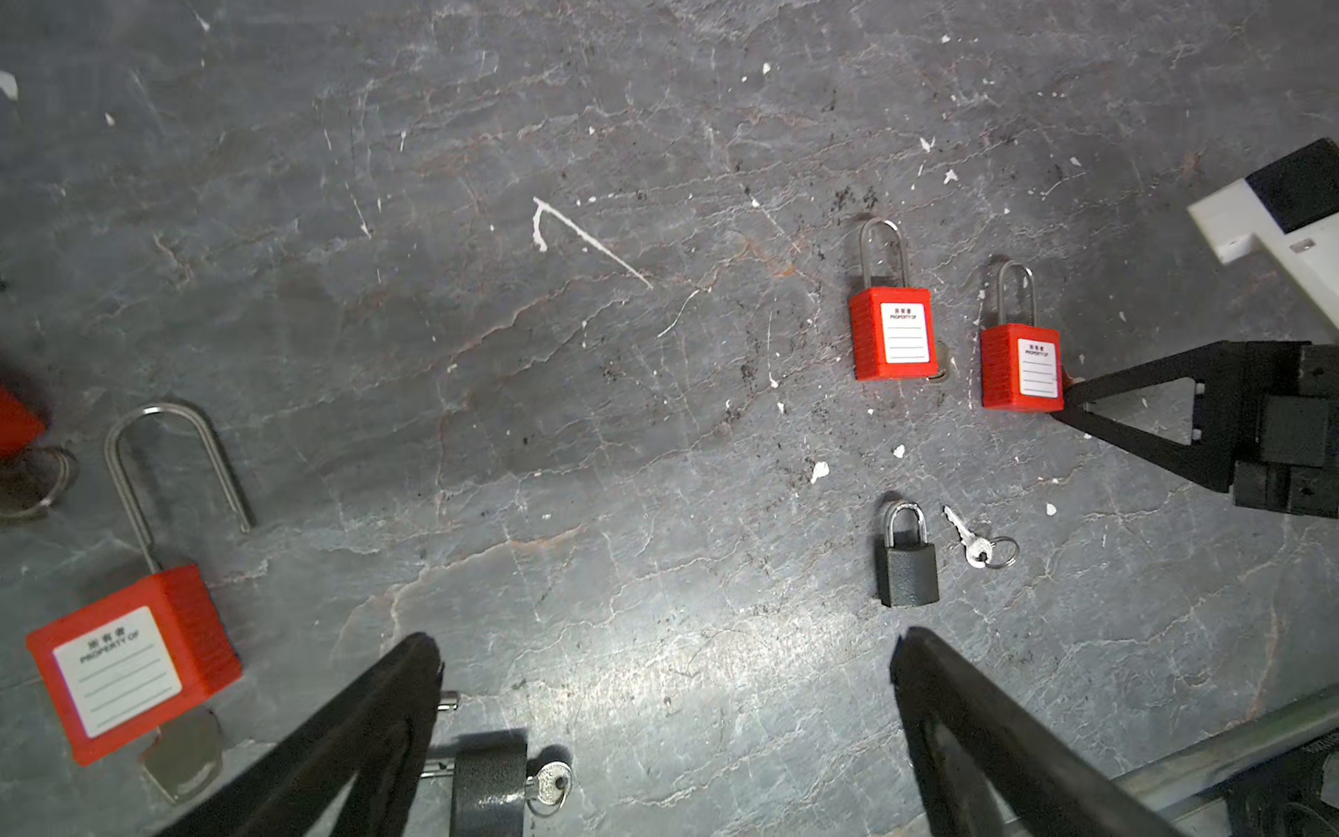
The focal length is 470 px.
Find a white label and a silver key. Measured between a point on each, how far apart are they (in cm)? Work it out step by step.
White label: at (904, 315), depth ~ 25.2 cm
Silver key: at (978, 545), depth ~ 26.9 cm
Offset in the image plane ~ 13.1 cm
Depth offset = 26.9 - 25.2 = 1.7 cm
Total distance = sqrt(offset in the image plane**2 + depth offset**2) = sqrt(13.1**2 + 1.7**2) = 13.2 cm
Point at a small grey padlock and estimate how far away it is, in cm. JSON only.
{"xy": [909, 565], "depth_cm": 24.6}
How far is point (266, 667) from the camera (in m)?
0.185
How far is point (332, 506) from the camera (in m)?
0.196
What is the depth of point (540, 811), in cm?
20.3
